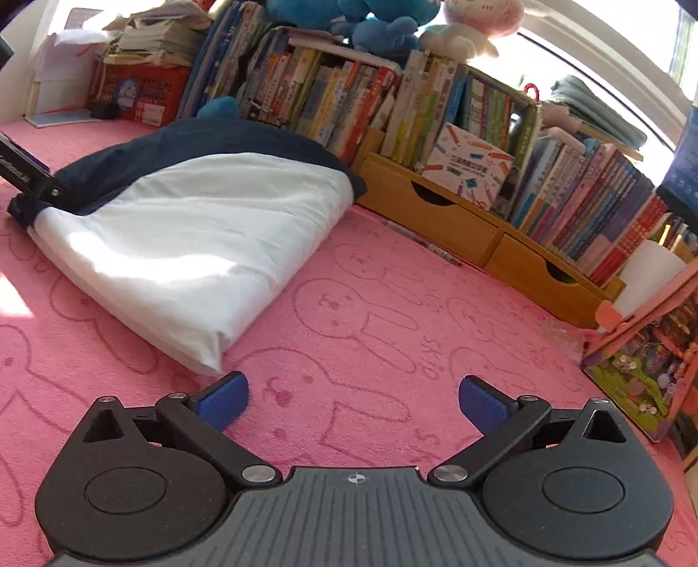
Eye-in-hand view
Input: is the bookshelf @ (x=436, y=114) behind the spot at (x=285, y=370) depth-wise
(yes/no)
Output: yes
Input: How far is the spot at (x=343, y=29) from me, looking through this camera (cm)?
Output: I'd estimate 41.1 cm.
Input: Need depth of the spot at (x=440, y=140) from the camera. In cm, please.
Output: 42.3 cm, roughly.
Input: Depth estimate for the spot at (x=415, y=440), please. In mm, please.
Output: The depth is 170 mm.
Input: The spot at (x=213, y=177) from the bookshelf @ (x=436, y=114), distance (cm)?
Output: Roughly 39.2 cm.
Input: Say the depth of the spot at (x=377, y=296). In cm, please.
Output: It's about 28.7 cm away.
